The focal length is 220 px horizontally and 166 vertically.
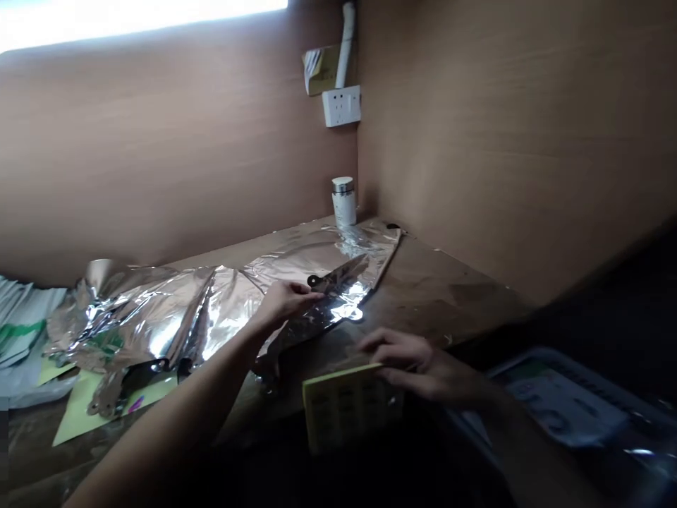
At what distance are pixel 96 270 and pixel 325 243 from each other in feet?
1.94

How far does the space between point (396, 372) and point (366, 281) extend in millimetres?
258

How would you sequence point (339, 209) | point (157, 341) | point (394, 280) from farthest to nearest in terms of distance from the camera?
point (339, 209)
point (394, 280)
point (157, 341)

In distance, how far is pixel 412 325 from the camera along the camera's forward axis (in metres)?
0.43

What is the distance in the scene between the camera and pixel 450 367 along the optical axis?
27.1cm

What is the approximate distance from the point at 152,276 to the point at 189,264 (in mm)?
105

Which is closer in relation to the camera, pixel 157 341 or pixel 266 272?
pixel 157 341

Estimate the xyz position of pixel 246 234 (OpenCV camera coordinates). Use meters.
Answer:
(-0.309, -0.086, 0.701)

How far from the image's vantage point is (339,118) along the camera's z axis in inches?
21.42

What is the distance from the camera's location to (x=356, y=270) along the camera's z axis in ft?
1.79

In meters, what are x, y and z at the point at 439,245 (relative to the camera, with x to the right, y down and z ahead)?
(0.240, -0.026, 0.584)

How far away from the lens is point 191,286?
466mm

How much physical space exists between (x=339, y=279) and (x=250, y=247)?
34.4 cm

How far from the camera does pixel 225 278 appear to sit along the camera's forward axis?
1.711 ft

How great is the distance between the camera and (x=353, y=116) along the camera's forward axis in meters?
0.56

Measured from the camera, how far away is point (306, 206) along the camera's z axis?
71.8 centimetres

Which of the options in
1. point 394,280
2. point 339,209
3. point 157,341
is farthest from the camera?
point 339,209

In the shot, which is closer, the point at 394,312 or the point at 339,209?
the point at 394,312

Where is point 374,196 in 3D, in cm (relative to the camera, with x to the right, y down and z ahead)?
(10.5, -23.6, 70.4)

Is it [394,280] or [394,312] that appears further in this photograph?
[394,280]

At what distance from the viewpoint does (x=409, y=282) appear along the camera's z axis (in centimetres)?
50.4

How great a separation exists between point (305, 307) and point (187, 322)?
256mm

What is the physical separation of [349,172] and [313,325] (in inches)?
23.29
